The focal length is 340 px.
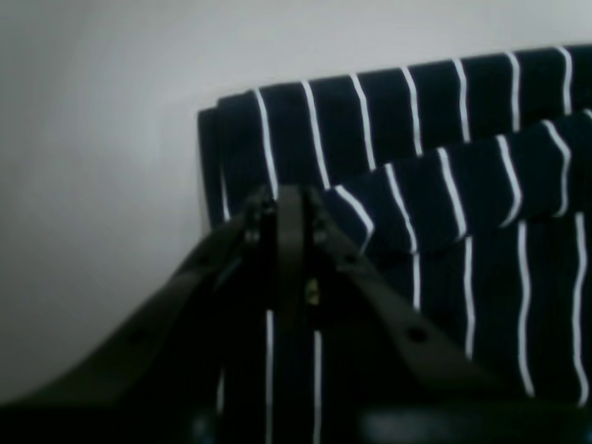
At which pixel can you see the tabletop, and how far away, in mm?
[34, 153], 187 mm

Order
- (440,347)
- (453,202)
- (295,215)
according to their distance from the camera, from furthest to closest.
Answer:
(453,202) → (295,215) → (440,347)

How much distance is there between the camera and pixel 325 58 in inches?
7.70

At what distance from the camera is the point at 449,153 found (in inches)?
7.47

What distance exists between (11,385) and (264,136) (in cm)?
20.4

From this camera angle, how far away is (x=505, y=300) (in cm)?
18.2

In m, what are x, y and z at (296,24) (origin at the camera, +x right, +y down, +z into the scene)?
(0.000, -0.115, 0.196)

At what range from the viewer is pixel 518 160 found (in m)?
0.190

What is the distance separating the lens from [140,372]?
0.052m

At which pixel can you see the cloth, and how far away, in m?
(497,185), 0.185 m

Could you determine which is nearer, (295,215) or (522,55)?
(295,215)

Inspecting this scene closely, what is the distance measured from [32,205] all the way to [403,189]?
0.209m

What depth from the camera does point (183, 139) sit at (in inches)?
7.47

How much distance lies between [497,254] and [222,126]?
0.164m

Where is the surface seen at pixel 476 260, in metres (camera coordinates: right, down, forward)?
(0.096, 0.021, 0.182)

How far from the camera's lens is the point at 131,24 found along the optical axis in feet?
0.629

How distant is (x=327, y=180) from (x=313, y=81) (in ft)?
0.186

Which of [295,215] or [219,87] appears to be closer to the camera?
[295,215]

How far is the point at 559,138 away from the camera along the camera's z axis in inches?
7.63
